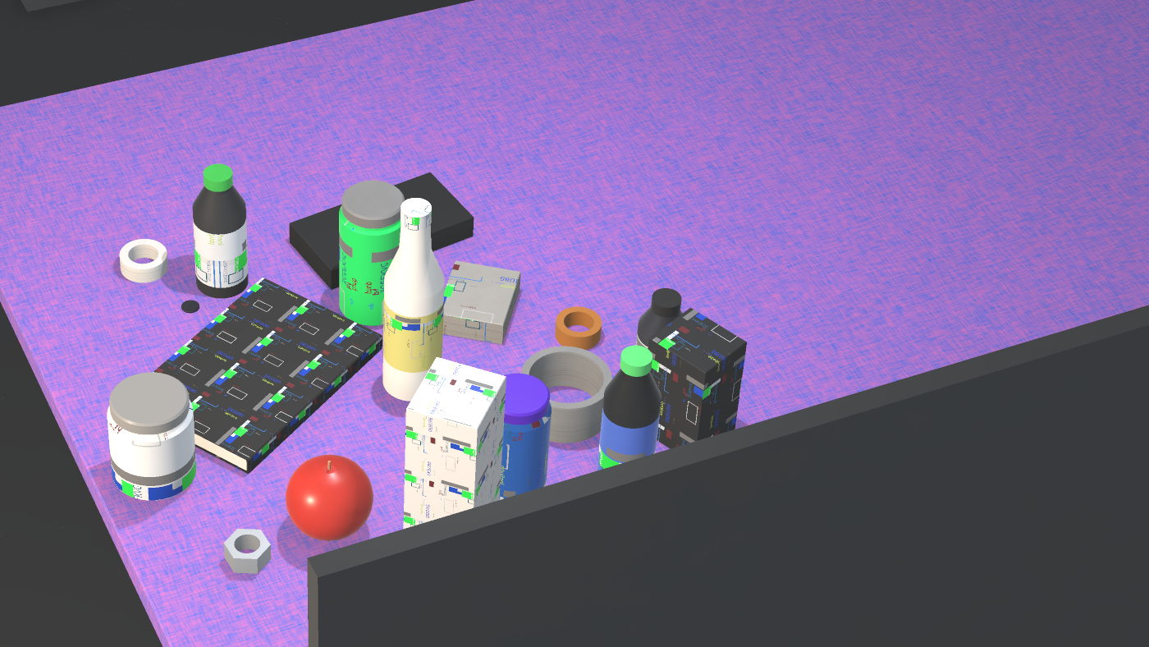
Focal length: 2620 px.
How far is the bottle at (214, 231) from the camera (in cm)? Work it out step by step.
Physical size ≈ 5.4 cm
Opposite edges: (194, 232), (246, 230)
Apparent size = sqrt((246 - 194)^2 + (232 - 230)^2) = 52 px
Depth = focal length * physical size / apparent size = 2620 * 5.4 / 52 = 272.1 cm
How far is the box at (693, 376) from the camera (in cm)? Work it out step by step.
Physical size ≈ 8.7 cm
Opposite edges: (655, 380), (742, 372)
Apparent size = sqrt((742 - 655)^2 + (380 - 372)^2) = 87 px
Depth = focal length * physical size / apparent size = 2620 * 8.7 / 87 = 262.0 cm
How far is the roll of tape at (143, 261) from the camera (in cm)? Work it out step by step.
Physical size ≈ 4.9 cm
Opposite edges: (120, 261), (167, 261)
Apparent size = 167 - 120 = 47 px
Depth = focal length * physical size / apparent size = 2620 * 4.9 / 47 = 273.1 cm
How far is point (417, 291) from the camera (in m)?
2.582
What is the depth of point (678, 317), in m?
2.607
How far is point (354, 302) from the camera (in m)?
2.735
